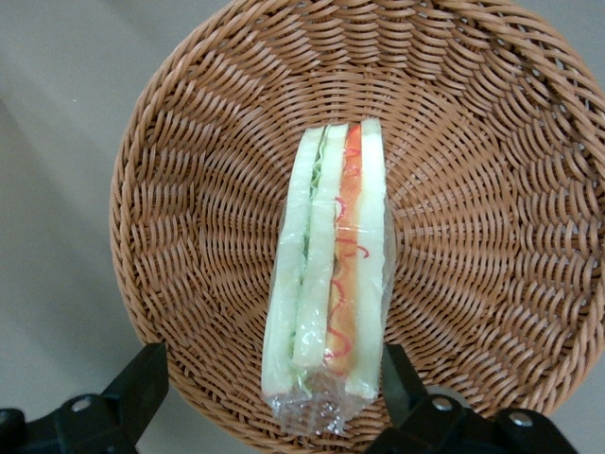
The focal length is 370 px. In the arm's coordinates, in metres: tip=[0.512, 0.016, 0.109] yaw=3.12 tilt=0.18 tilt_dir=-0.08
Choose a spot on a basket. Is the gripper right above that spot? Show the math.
Basket: at (488, 106)
Spot straight below the gripper: (277, 349)
Gap right in the picture ≈ 0.106 m
Gap up in the picture ≈ 0.114 m
Picture right, in the arm's axes = (cos(yaw), sin(yaw)) = (cos(3.12), sin(3.12)) = (-1.000, 0.022)
Picture up, in the arm's axes = (-sin(yaw), cos(yaw)) = (-0.022, -1.000)
Move = gap right × picture right + gap up × picture up = 0.106 × (-1.000, 0.022) + 0.114 × (-0.022, -1.000) = (-0.109, -0.112) m
Goal = tip + move = (0.512, 0.016) + (-0.109, -0.112) = (0.403, -0.096) m
Distance to move = √((-0.109)² + (-0.112)²) = 0.156 m
Lined up (within 0.02 m)? 0.156 ≥ 0.02, so no
